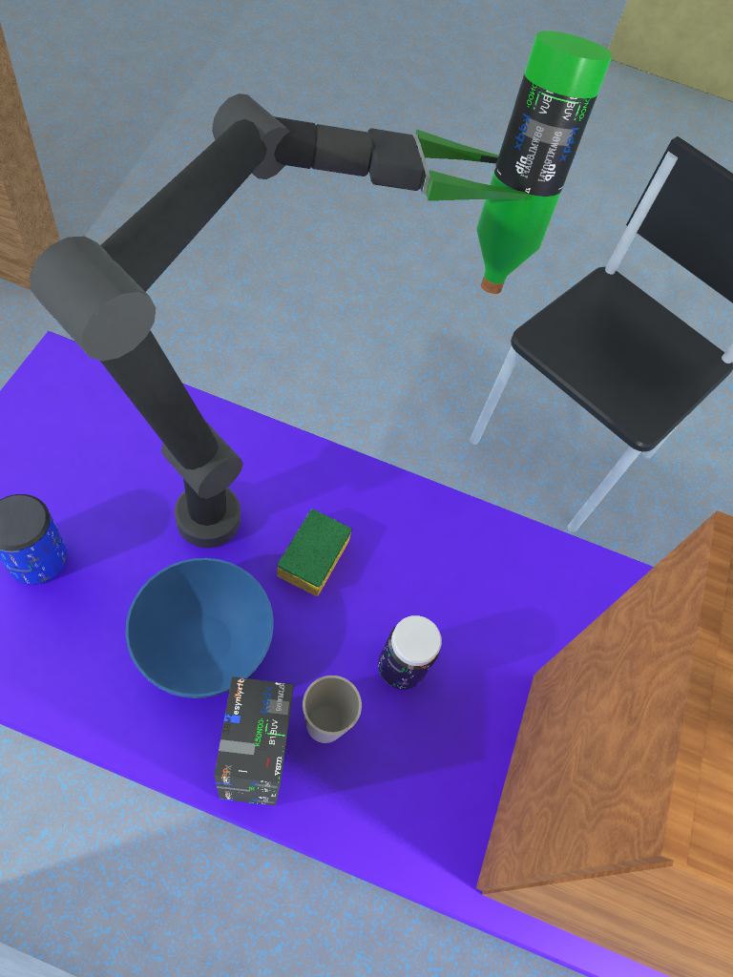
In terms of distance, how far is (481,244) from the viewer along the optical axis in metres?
1.027

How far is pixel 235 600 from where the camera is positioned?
38.89 inches

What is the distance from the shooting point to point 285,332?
2.417m

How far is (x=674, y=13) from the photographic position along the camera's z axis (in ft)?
10.398

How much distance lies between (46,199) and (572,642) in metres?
2.020

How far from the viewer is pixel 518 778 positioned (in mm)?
885

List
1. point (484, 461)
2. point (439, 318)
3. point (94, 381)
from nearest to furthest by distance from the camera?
point (94, 381) → point (484, 461) → point (439, 318)

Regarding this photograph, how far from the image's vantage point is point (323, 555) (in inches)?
39.93

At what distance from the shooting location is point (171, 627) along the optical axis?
0.974m

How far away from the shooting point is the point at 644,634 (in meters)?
0.667

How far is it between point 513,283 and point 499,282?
5.478 ft

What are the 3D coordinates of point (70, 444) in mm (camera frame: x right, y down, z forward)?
(-414, -62, 1089)

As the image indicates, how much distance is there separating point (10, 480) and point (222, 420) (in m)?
0.299

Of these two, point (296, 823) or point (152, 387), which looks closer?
point (152, 387)

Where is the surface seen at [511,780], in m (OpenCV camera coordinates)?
(0.170, 0.343, 0.914)

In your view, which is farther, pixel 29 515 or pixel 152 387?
pixel 29 515

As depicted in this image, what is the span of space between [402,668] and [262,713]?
19.1cm
